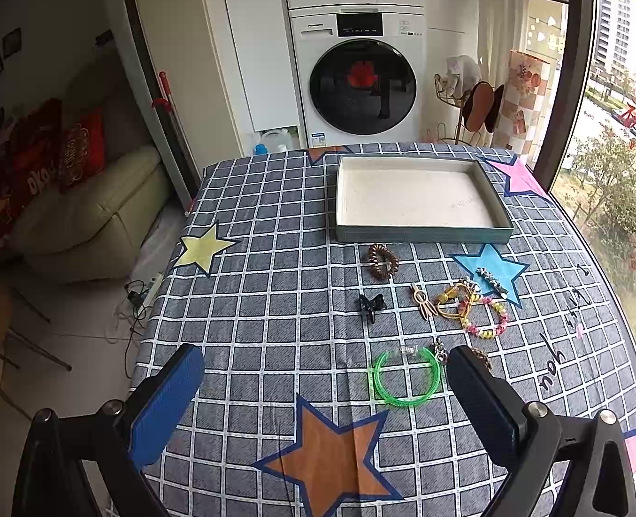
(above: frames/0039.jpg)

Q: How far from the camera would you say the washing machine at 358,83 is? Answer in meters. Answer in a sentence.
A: The z-distance from the camera to the washing machine at 358,83 is 1.129 m.
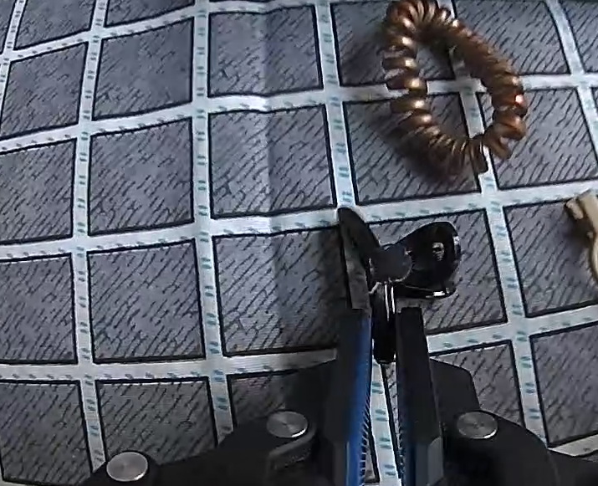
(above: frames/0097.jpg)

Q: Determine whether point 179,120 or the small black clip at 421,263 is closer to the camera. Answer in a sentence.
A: Of point 179,120 and the small black clip at 421,263, the camera is closer to the small black clip at 421,263.
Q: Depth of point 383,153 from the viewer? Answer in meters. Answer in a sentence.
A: The z-distance from the camera to point 383,153 is 0.150 m.
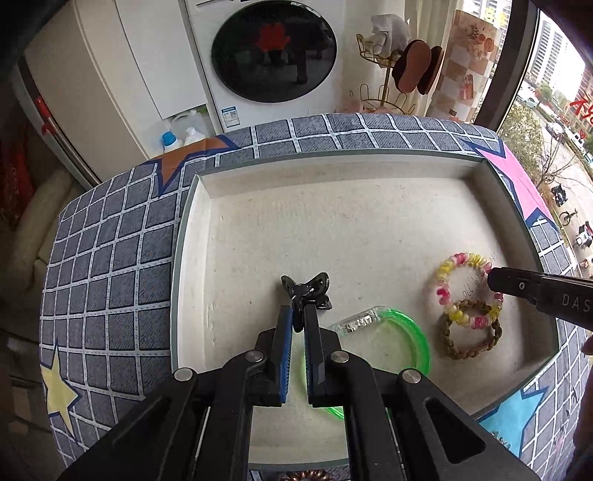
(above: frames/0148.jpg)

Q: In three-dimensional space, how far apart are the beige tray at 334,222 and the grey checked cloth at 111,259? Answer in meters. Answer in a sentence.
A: Taking depth into account, the beige tray at 334,222 and the grey checked cloth at 111,259 are 0.224 m apart.
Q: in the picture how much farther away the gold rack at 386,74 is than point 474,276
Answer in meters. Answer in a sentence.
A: Seen from the camera, the gold rack at 386,74 lies further off than point 474,276 by about 0.571 m.
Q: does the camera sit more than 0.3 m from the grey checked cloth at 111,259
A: No
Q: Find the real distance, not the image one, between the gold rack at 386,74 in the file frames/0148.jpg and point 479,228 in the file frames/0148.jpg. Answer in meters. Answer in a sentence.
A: The Euclidean distance from the gold rack at 386,74 in the file frames/0148.jpg to point 479,228 in the file frames/0148.jpg measures 0.958 m.
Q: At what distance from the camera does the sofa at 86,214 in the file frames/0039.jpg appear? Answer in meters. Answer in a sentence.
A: In camera coordinates, the sofa at 86,214 in the file frames/0039.jpg has a depth of 0.791 m.
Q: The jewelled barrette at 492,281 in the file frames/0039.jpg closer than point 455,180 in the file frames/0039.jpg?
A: Yes
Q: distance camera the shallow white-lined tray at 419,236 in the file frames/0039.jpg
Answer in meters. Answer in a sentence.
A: The distance from the camera to the shallow white-lined tray at 419,236 in the file frames/0039.jpg is 0.416 m.
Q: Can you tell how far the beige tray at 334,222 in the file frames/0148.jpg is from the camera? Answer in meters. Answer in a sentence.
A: The camera is separated from the beige tray at 334,222 in the file frames/0148.jpg by 0.176 m.
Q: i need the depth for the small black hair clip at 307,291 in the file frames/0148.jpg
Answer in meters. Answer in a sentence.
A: Along the camera's viewing axis, the small black hair clip at 307,291 in the file frames/0148.jpg is 0.137 m out.
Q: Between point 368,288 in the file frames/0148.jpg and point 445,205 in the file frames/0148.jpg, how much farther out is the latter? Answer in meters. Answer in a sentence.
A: Relative to point 368,288 in the file frames/0148.jpg, point 445,205 in the file frames/0148.jpg is further back by 0.028 m.
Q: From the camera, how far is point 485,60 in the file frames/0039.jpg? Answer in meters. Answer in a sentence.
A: The depth at point 485,60 in the file frames/0039.jpg is 0.956 m.
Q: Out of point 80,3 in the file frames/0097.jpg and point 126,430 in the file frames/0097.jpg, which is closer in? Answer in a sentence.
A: Comparing point 80,3 in the file frames/0097.jpg and point 126,430 in the file frames/0097.jpg, the smaller distance from the camera belongs to point 126,430 in the file frames/0097.jpg.
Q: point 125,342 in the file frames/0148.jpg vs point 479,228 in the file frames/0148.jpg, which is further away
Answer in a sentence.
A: Comparing point 125,342 in the file frames/0148.jpg with point 479,228 in the file frames/0148.jpg, the object at greater depth is point 479,228 in the file frames/0148.jpg.
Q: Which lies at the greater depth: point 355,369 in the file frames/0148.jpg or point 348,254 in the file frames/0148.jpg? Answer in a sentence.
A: Of point 355,369 in the file frames/0148.jpg and point 348,254 in the file frames/0148.jpg, the one sitting further away is point 348,254 in the file frames/0148.jpg.
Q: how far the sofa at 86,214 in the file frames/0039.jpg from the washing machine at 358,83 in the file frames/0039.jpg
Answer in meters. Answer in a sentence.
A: The distance separating the sofa at 86,214 in the file frames/0039.jpg and the washing machine at 358,83 in the file frames/0039.jpg is roughly 1.244 m.
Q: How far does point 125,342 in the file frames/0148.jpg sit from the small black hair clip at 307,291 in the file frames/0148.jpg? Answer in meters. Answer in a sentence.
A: The straight-line distance between the small black hair clip at 307,291 in the file frames/0148.jpg and point 125,342 in the file frames/0148.jpg is 0.162 m.
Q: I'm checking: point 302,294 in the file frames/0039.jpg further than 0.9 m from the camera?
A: No
